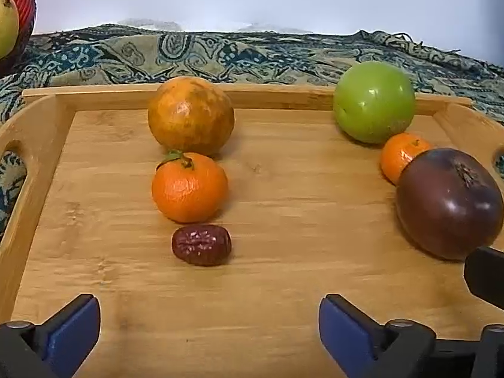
### Which is smaller in real life, the green fruit located at x=374, y=102 or the red date?
red date

### left or right: which way does the dark purple fruit located at x=450, y=203 go to reach the speckled orange fruit located at x=191, y=116?
left

### is the wooden tray located at x=275, y=336 farther from the camera than the green fruit located at x=374, y=102 or closer? one word please
closer

### In the camera image, is the dark purple fruit located at x=450, y=203 up or down from the wooden tray located at x=275, y=336?
up

### When the dark purple fruit located at x=450, y=203 is moved to the wooden tray located at x=275, y=336, does it go right or left in the photo?
left

